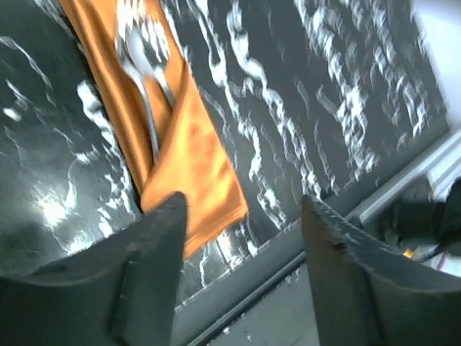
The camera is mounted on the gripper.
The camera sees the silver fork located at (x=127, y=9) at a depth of 12.0 inches.
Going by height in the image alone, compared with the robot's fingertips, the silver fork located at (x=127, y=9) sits higher.
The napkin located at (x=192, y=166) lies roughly 7.4 inches from the fingertips.
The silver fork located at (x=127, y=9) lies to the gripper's left.
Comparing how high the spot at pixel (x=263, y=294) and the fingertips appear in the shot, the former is lower.
